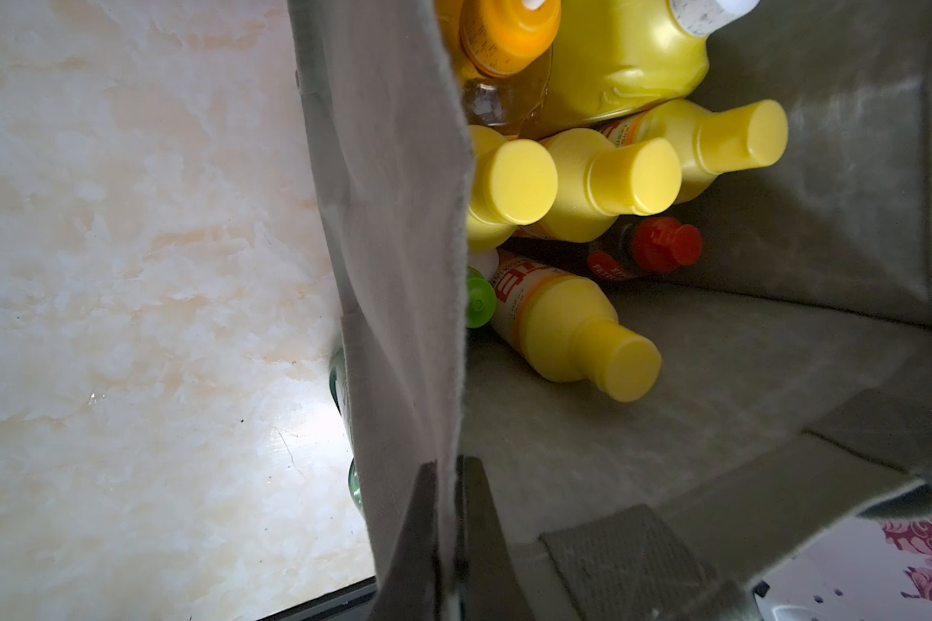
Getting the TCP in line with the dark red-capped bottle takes 12.1 cm right and 0.8 cm up.
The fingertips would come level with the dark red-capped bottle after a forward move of 13.4 cm.
